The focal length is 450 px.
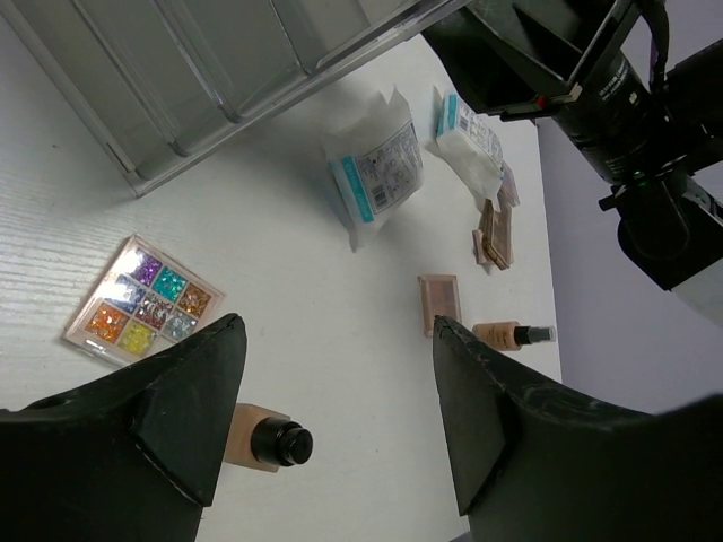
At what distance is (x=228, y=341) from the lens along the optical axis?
0.425ft

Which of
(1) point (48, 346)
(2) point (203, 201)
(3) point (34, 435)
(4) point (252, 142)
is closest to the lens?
(3) point (34, 435)

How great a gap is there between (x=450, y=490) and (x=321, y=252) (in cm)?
30.2

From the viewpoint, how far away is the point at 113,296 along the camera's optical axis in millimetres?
254

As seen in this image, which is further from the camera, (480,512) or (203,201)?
(203,201)

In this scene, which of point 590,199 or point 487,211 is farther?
point 590,199

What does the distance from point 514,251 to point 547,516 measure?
0.69 meters

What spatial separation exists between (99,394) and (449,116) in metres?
0.54

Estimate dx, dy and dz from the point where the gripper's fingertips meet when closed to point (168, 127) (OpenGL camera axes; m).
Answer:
(-0.088, 0.092, -0.073)

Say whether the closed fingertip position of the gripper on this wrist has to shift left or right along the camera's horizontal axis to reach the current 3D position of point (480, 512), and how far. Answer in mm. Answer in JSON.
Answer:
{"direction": "right", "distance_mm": 32}

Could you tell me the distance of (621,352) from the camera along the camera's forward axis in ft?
2.55

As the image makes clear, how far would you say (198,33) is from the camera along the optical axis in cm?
17.5

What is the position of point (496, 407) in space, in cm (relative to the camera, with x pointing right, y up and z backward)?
(2.6, -2.4, -8.0)

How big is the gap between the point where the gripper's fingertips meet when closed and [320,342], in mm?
226

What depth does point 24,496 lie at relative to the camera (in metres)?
0.06

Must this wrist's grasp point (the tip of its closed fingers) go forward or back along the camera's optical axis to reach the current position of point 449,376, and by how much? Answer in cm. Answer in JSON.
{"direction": "back", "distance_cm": 2.8}

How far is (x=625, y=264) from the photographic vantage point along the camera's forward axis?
2.623 feet

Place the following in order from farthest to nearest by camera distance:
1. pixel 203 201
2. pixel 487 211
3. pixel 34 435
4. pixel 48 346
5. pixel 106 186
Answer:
pixel 487 211
pixel 203 201
pixel 106 186
pixel 48 346
pixel 34 435

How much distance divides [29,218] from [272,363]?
17.8 centimetres

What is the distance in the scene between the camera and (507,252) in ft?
2.07

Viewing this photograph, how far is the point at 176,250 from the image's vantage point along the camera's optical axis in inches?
11.39

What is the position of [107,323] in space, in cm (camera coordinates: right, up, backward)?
(-13.8, -2.7, -24.9)

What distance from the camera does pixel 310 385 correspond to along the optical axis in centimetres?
35.6

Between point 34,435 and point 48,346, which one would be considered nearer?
point 34,435

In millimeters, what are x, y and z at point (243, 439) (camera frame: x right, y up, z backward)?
(-57, -85, -229)

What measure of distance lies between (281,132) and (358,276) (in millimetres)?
145

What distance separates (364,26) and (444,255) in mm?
401
